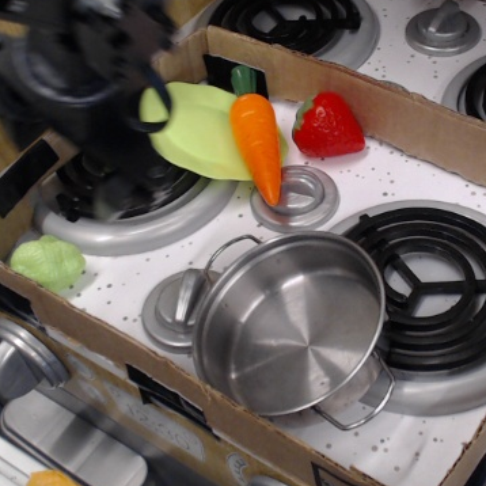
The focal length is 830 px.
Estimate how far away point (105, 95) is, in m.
0.318
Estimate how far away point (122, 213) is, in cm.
38.7
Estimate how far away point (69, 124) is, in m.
0.342
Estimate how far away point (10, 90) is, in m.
0.368
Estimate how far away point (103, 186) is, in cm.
36.7
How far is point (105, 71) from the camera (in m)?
0.295
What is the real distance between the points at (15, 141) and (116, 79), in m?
0.121
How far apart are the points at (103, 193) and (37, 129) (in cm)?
6.5
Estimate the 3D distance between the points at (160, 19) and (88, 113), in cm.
5.8
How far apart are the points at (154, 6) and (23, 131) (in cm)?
13.3
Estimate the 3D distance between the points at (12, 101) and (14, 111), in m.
0.006
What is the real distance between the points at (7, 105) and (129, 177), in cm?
6.4
